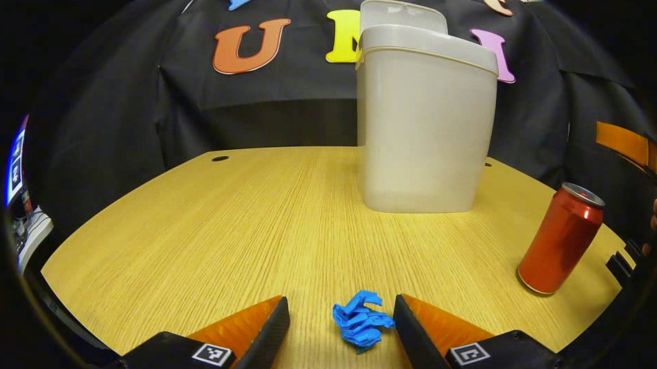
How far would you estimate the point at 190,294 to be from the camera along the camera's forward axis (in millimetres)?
143

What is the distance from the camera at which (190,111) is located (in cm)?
66.3

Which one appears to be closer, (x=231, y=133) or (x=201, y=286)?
(x=201, y=286)

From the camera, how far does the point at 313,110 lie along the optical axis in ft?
2.13

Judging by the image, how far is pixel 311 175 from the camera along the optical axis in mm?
422

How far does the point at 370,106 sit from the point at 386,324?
0.24 m

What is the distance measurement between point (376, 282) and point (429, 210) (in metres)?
0.16

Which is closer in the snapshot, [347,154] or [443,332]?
[443,332]

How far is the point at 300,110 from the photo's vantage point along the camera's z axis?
2.142 ft

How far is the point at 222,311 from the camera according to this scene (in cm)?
13.1

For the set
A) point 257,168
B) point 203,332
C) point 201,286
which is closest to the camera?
point 203,332

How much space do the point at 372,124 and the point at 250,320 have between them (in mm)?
246

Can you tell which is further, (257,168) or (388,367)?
(257,168)

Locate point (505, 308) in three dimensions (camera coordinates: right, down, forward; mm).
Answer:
(149, 114, 112)

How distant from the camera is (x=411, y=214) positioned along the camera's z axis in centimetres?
27.9

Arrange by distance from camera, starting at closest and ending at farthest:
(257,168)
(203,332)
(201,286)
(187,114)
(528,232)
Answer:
1. (203,332)
2. (201,286)
3. (528,232)
4. (257,168)
5. (187,114)

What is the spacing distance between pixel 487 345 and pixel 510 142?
866mm

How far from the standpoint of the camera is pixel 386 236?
231 mm

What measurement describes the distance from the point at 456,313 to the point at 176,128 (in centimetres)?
96.0

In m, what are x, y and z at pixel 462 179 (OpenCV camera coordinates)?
(0.179, -0.012, 0.259)

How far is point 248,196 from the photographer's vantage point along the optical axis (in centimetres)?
33.5

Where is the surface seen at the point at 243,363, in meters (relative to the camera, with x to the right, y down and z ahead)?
(-0.039, 0.082, 0.058)

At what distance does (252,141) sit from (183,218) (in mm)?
490
